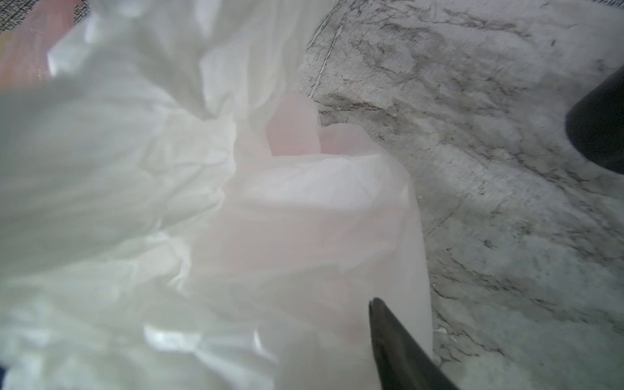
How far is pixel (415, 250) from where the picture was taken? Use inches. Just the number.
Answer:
7.9
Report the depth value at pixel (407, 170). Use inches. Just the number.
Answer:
9.1
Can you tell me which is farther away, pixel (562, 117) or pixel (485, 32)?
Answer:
pixel (485, 32)
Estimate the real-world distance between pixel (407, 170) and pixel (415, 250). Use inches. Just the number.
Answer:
3.1
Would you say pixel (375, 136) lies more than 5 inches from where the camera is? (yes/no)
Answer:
Yes.
